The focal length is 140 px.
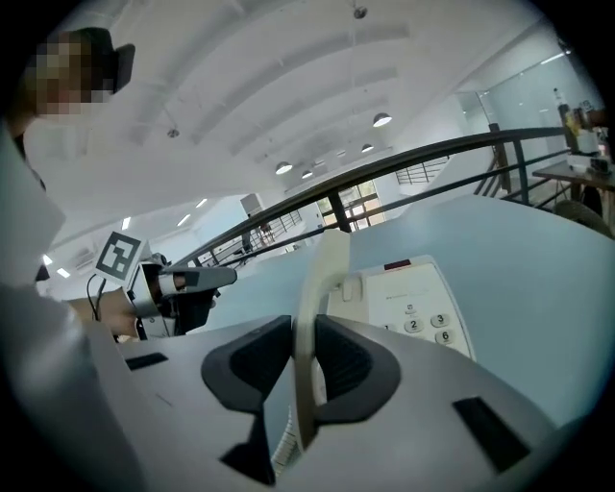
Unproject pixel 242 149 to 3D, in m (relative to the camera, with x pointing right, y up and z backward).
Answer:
(-2.126, 3.085, -4.011)

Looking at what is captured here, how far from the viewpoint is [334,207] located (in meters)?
0.765

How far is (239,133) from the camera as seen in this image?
328.8 centimetres

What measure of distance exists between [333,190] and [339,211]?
4.62 inches

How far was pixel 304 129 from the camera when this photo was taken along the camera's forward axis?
4.214 m

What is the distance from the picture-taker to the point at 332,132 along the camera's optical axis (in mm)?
4711

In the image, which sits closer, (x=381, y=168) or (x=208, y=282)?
(x=208, y=282)

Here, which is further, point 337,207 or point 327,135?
point 327,135

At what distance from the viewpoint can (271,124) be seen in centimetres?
351.1

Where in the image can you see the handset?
[322,280]

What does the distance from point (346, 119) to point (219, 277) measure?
6.184m

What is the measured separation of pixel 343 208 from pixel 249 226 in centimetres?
61.0

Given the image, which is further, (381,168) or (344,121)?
(344,121)

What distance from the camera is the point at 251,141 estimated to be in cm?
385.6

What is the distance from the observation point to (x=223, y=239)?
3.318ft

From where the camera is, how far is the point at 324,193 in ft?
2.466

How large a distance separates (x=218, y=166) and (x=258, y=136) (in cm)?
153.6

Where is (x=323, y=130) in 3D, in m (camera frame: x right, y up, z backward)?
(0.572, 4.181, -4.516)
